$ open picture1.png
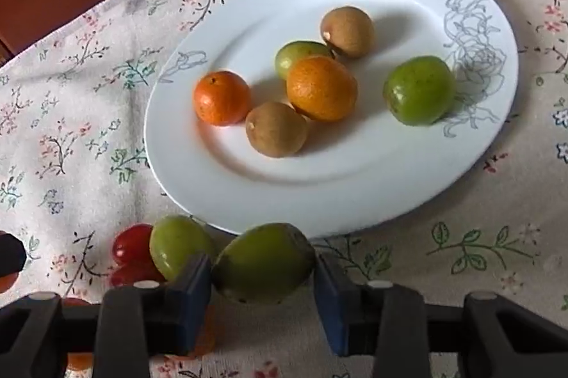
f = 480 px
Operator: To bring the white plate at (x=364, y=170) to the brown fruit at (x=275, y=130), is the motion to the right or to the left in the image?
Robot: left
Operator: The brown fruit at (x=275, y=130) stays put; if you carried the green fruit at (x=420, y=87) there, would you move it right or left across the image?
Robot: left
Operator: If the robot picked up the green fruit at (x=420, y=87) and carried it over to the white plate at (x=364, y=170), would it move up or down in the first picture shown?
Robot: down
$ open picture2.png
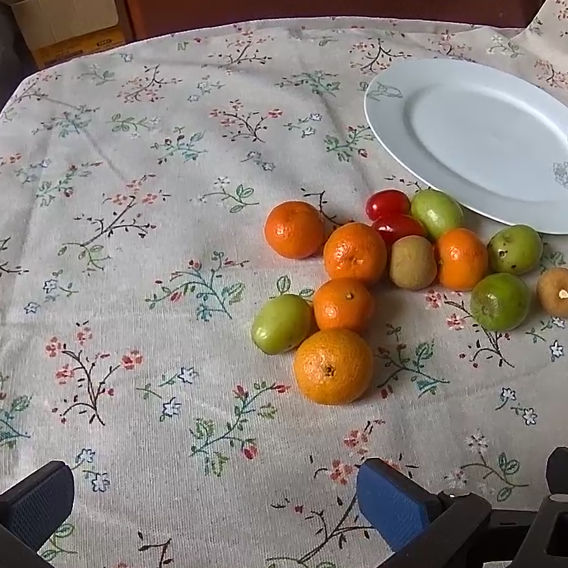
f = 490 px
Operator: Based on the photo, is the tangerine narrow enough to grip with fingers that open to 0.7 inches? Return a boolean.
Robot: false
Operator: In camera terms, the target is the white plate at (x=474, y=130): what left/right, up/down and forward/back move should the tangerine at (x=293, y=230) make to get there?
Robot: right: 5.9 inches; up: 4.0 inches; forward: 2.1 inches
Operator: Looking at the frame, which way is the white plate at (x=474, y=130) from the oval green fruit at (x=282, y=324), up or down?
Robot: up
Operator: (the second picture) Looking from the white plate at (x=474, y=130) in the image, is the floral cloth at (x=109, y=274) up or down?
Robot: down
